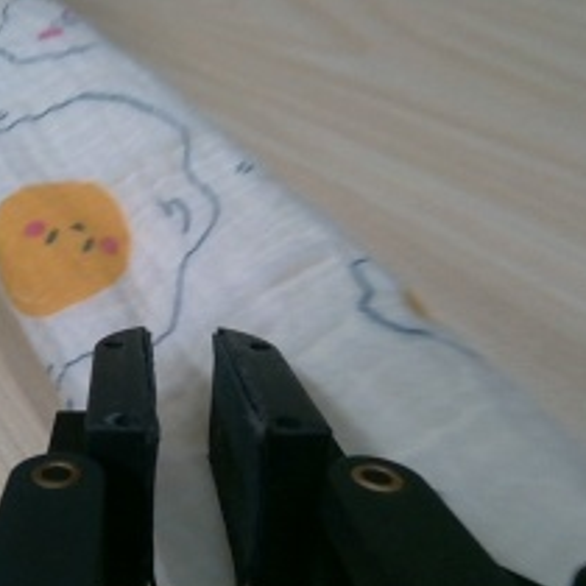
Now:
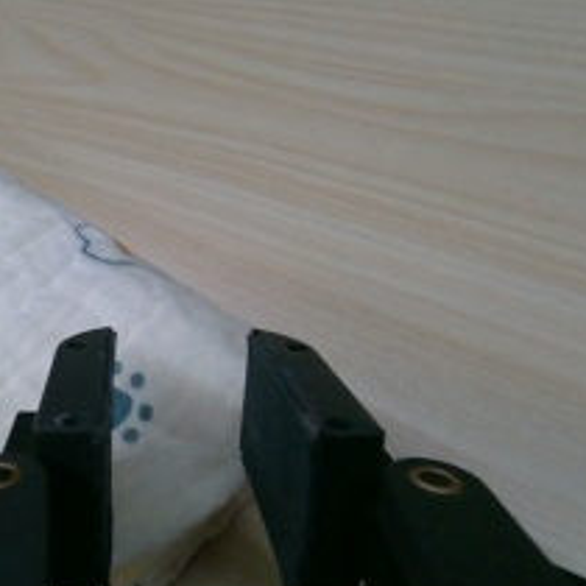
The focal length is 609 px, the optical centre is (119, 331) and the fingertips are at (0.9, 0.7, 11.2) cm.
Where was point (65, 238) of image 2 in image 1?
[339, 280]
